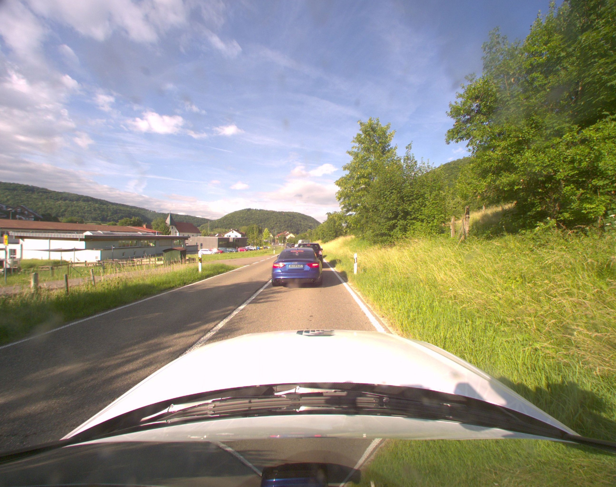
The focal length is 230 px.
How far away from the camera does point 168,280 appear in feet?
27.9

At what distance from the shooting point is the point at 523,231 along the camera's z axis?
7635mm

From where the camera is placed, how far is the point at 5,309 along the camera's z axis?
4589 millimetres

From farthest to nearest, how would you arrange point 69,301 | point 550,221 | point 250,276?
point 250,276, point 550,221, point 69,301

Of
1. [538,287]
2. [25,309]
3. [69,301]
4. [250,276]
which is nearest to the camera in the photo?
[538,287]

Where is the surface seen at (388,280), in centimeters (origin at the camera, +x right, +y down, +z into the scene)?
(247, 123, 746)

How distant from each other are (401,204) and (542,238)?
1143 centimetres

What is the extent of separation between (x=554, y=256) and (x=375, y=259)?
285 inches

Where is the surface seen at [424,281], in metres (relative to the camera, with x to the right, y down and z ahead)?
(3.30, 1.13, 6.77)

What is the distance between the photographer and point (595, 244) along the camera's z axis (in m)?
4.71

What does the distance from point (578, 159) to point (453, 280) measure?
358 centimetres

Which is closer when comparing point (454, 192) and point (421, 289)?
point (421, 289)

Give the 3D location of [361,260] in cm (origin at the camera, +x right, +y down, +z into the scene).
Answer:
(316, 115, 1482)

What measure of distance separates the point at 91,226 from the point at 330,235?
2779 inches

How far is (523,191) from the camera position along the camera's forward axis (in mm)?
7508

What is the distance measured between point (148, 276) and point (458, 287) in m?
11.3

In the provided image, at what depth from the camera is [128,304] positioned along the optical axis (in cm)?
584

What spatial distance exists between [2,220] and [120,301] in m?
75.7

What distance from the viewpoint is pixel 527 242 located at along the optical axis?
6.87 metres

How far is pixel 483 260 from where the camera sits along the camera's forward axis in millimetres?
6878

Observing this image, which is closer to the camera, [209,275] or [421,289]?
[421,289]

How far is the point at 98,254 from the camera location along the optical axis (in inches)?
1677

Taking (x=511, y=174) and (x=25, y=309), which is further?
(x=511, y=174)
